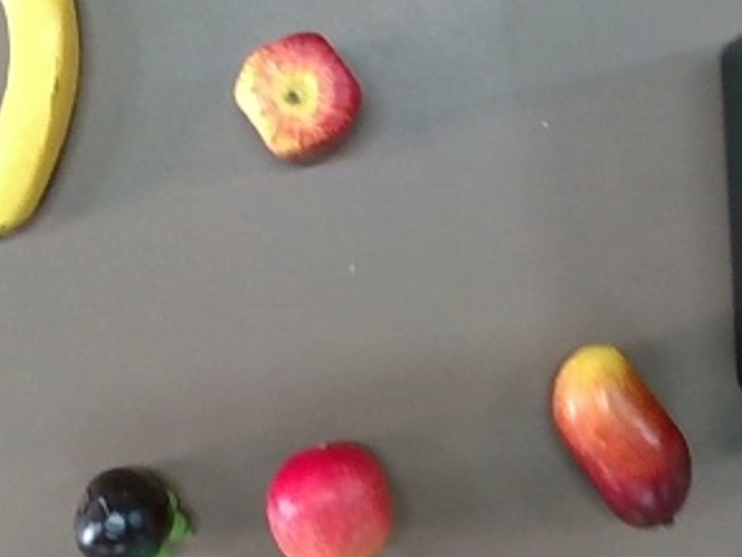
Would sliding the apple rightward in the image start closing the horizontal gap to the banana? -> No.
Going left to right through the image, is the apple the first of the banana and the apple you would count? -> No.
